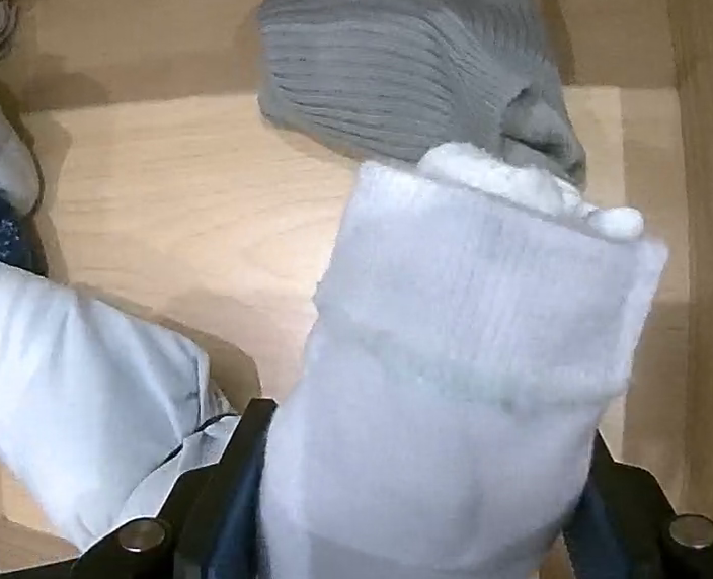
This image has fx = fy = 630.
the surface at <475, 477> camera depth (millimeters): 94
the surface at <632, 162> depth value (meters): 0.172
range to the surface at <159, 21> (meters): 0.212
